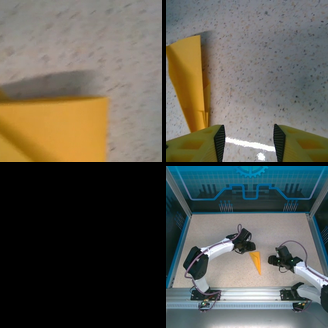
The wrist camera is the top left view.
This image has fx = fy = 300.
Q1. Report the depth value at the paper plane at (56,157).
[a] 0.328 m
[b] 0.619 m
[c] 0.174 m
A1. [c]

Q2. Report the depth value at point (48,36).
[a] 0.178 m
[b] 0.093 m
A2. [a]

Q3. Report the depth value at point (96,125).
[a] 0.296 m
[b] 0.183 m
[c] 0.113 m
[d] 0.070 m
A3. [b]

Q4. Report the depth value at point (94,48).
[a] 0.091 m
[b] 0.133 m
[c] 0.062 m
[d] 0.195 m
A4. [d]

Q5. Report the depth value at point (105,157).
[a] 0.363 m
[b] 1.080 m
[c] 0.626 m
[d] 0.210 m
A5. [d]

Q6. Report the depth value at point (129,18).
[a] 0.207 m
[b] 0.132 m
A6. [a]

